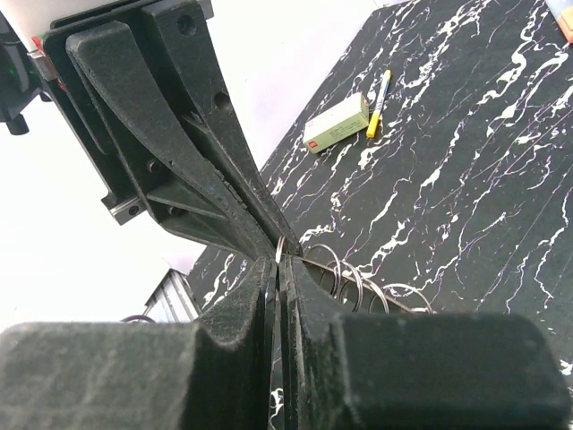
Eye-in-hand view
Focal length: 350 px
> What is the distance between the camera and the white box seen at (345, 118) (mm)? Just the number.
551
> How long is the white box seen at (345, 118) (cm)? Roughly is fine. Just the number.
12
